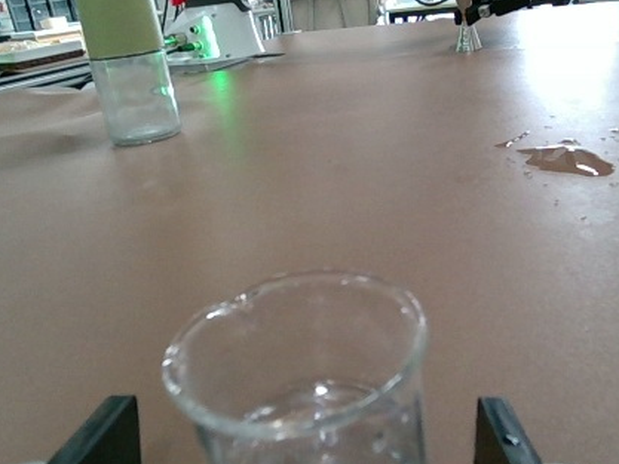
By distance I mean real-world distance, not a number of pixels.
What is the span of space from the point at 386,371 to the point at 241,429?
2.13 inches

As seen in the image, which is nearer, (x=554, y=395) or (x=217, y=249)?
(x=554, y=395)

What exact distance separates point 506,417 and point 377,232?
0.166 metres

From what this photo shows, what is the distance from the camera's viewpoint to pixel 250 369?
0.196m

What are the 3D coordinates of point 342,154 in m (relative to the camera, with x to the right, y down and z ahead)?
(0.025, -0.059, 0.436)

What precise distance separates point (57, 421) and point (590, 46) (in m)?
0.842

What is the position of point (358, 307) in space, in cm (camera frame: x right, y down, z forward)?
(1.9, 2.9, 22.3)

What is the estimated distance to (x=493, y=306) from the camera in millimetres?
215

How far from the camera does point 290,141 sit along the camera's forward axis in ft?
1.631

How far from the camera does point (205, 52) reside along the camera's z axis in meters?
1.088

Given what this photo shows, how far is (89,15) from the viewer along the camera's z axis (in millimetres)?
524

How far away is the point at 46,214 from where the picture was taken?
1.312 feet

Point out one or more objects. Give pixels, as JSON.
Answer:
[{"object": "glass", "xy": [302, 421]}]

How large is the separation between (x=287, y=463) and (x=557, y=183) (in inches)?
9.69

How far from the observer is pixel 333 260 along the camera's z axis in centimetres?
27.2

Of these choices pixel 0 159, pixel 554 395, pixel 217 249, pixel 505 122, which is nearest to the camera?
pixel 554 395

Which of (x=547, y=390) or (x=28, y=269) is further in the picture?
(x=28, y=269)

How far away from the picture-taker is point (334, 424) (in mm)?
148
